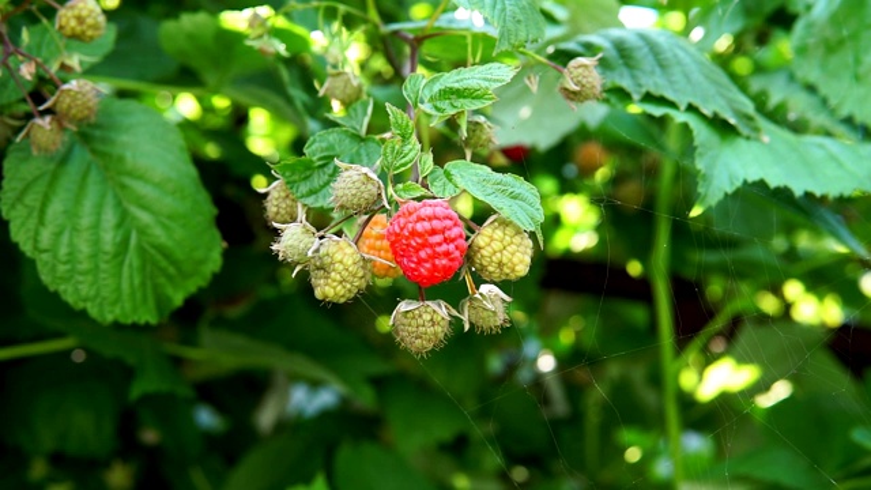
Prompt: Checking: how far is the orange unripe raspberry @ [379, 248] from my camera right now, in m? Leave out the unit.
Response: 0.342

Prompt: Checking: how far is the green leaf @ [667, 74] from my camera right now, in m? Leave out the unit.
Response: 0.412

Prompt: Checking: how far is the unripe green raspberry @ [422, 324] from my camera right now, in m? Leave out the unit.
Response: 0.332

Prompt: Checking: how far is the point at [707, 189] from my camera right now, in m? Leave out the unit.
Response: 0.405

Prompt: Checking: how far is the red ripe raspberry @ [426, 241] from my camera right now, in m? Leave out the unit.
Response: 0.318

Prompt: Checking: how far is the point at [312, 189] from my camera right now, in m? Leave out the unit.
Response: 0.351

